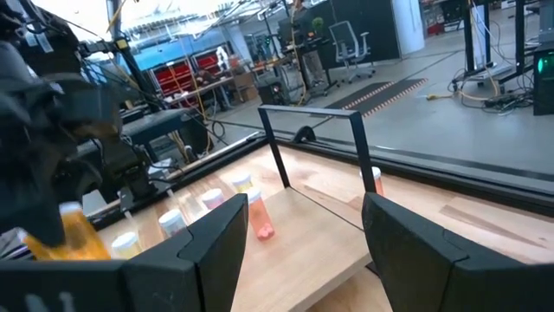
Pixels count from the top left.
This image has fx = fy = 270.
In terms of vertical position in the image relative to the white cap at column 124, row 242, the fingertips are further up.
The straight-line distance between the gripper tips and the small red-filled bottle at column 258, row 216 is 0.248 m.
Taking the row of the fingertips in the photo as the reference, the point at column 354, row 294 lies below it.
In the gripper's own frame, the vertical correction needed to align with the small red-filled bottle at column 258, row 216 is 0.137 m down.
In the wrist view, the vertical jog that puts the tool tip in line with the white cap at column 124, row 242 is 0.166 m down.
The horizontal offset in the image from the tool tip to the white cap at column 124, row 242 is 0.202 m left.
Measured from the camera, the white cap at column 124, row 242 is 0.344 m away.
